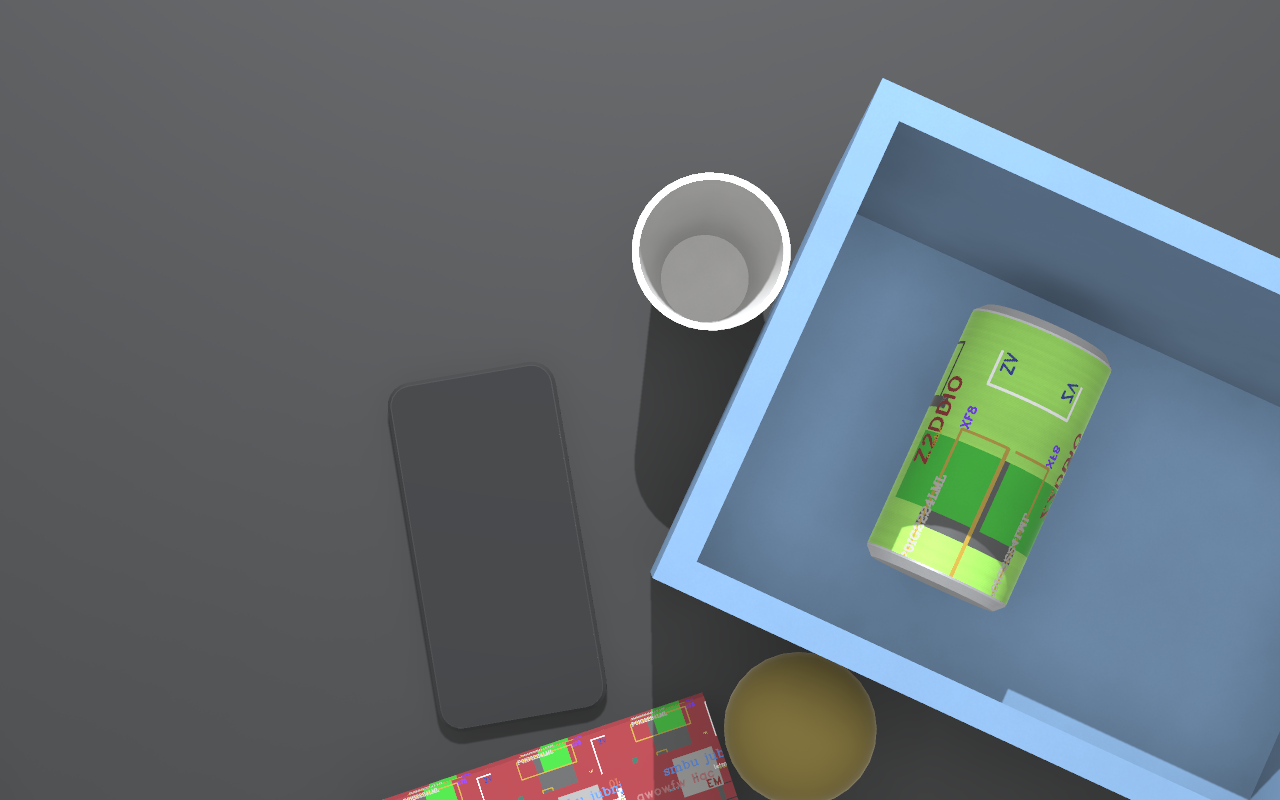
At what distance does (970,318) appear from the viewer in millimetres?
1012

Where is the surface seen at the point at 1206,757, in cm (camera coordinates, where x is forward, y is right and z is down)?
(103.5, 25.5, 16.1)

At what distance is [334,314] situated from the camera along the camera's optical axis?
105.1cm

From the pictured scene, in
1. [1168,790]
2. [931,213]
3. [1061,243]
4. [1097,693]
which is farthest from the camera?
[1097,693]

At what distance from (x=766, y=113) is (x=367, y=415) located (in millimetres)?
230

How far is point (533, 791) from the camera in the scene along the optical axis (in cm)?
101.1

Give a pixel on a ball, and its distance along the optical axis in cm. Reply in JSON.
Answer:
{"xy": [800, 728], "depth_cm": 97.3}

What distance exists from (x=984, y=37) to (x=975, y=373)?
171 mm

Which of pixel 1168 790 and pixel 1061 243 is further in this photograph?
pixel 1061 243

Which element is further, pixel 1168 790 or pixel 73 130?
pixel 73 130

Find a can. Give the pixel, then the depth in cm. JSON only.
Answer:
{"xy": [990, 455], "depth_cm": 97.8}

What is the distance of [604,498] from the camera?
3.430ft

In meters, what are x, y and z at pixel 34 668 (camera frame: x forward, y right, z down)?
(1.041, -0.275, 0.122)

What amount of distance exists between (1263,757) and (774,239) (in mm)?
327

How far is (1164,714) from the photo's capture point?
1036 millimetres

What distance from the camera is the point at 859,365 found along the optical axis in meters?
1.046

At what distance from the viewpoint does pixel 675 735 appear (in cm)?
101.2

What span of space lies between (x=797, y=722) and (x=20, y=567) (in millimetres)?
361

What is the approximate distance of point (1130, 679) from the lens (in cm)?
103.7
